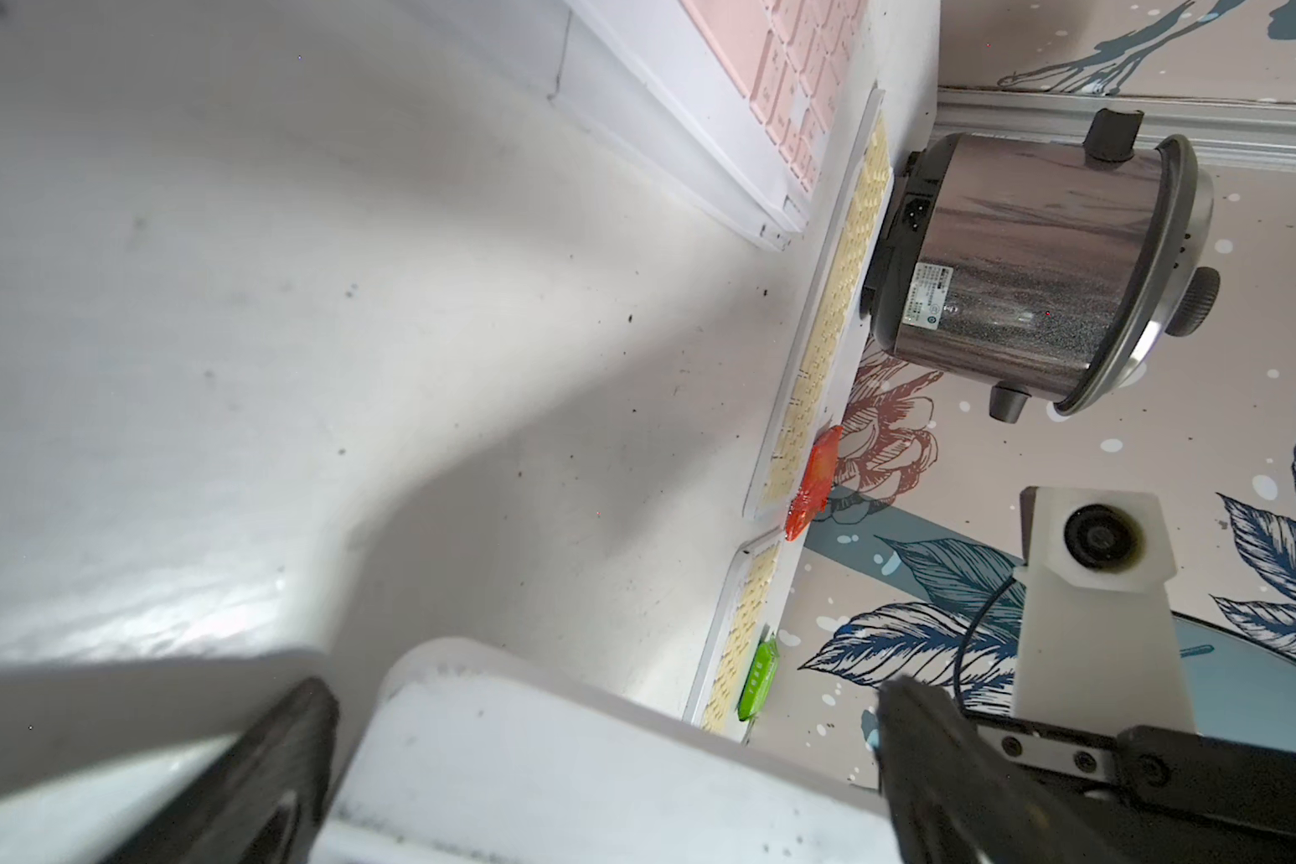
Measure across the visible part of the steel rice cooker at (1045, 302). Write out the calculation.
Physical size ≈ 20.3 cm
Endpoints: (1019, 141), (1064, 414)
Size in pixels = sqrt((1064 - 1019)^2 + (414 - 141)^2) = 277 px
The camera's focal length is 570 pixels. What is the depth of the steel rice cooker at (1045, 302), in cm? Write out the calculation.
Distance = focal length * physical size / size in pixels = 570 * 20.3 / 277 = 41.8 cm
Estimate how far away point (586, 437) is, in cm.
14.5
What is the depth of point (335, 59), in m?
0.07
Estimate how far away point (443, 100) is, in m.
0.08
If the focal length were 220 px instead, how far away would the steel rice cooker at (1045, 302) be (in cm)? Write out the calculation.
Distance = focal length * physical size / size in pixels = 220 * 20.3 / 277 = 16.1 cm
